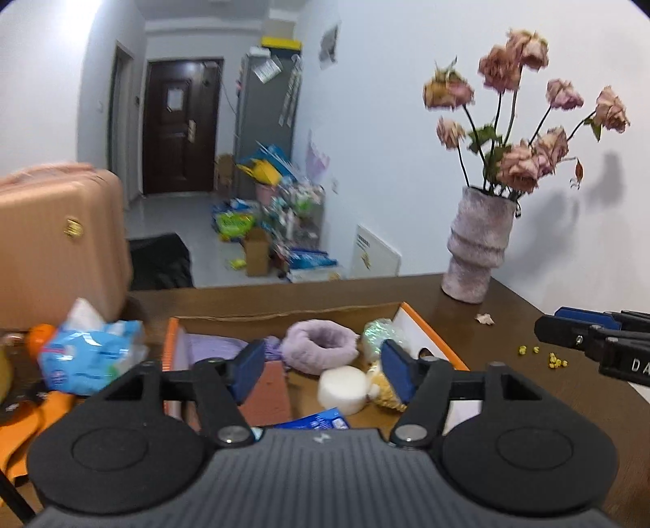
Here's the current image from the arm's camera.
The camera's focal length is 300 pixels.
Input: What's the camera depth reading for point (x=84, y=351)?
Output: about 263 mm
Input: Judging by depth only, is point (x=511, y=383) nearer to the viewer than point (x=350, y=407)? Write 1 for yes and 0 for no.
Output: 1
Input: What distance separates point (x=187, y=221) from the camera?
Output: about 3102 mm
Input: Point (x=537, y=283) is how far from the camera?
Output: about 629 mm
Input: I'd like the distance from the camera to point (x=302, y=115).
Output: about 2439 mm
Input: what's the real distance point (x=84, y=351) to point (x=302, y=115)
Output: about 2633 mm
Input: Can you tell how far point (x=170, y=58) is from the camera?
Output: about 3101 mm
